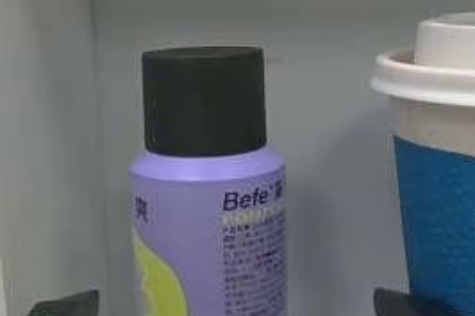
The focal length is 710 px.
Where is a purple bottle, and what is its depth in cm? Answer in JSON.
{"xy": [209, 240], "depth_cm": 18.4}
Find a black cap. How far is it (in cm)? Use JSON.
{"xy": [202, 91], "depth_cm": 18.4}
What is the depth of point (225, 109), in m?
0.185
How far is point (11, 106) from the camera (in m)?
0.200
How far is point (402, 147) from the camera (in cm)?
18.7
